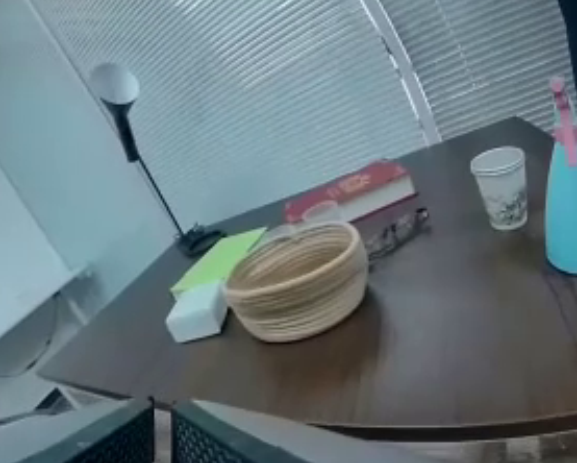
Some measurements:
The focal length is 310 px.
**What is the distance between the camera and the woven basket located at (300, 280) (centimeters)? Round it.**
Approx. 38 cm

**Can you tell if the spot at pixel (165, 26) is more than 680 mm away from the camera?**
Yep

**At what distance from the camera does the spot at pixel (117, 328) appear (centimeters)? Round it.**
Approx. 67 cm

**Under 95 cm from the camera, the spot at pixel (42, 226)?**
Nope

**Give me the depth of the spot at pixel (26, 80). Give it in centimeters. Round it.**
Approx. 114 cm

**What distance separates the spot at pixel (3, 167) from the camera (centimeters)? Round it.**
Approx. 148 cm

